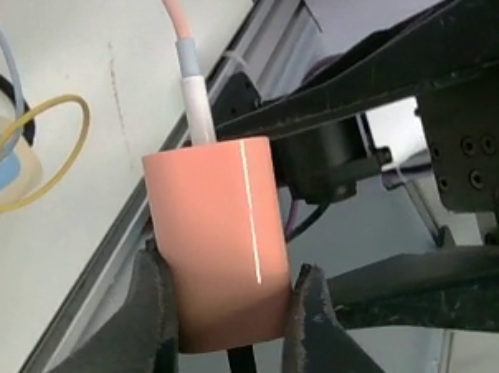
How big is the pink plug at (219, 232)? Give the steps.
Actual span ≈ 4.1 cm
Opposite edges: (204, 143), (238, 345)
Span in the image = sqrt((238 - 204)^2 + (345 - 143)^2) = 205 px
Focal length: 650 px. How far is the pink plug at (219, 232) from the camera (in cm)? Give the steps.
Distance from the camera = focal length * actual span / span in the image = 650 * 4.1 / 205 = 13.0 cm
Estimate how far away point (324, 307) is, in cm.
11.1
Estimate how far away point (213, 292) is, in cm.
13.0
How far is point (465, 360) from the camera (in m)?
1.304
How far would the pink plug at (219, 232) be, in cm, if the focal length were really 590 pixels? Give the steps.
Distance from the camera = focal length * actual span / span in the image = 590 * 4.1 / 205 = 11.8 cm
